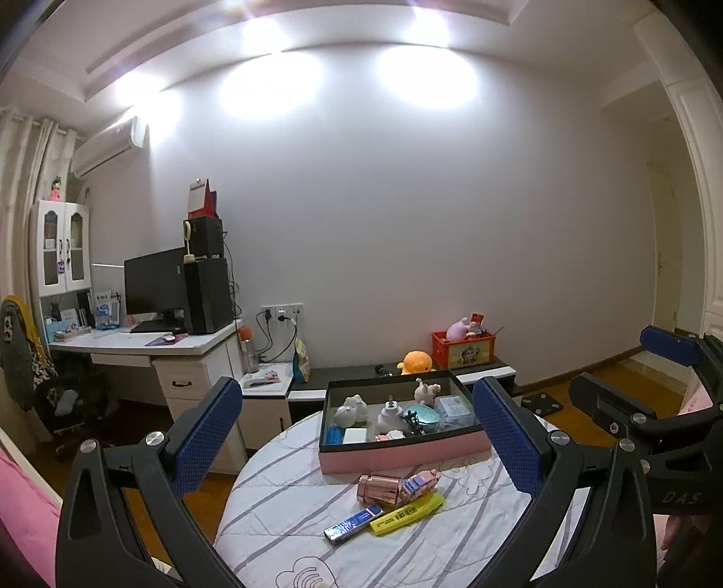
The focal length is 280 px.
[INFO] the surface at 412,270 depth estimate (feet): 5.0
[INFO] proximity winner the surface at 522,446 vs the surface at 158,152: surface at 522,446
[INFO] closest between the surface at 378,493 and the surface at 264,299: surface at 378,493
